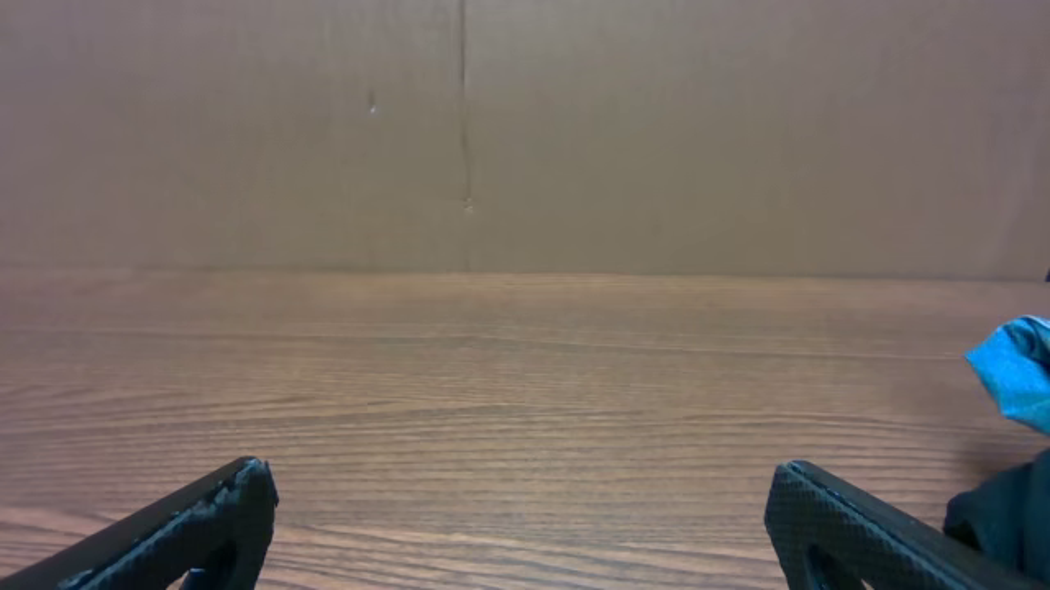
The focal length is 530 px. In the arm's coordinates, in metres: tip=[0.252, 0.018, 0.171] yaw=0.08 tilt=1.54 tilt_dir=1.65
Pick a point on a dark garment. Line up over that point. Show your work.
Dark garment: at (996, 518)
Where the gripper would land: below the picture
Error right in the picture ≈ 0.213 m
Error up in the picture ≈ 0.100 m
Picture right, in the arm's axes = (cos(yaw), sin(yaw)) = (cos(0.08), sin(0.08)) = (0.997, 0.080)
Picture up, in the arm's axes = (-sin(yaw), cos(yaw)) = (-0.080, 0.997)
Move = error right × picture right + error up × picture up = 0.213 × (0.997, 0.080) + 0.100 × (-0.080, 0.997) = (0.204, 0.117) m
Target = tip + move = (0.252, 0.018) + (0.204, 0.117) = (0.456, 0.135) m
Distance to move = √(0.204² + 0.117²) = 0.235 m
Lined up before the move (within 0.02 m)? 0.235 ≥ 0.02, so no
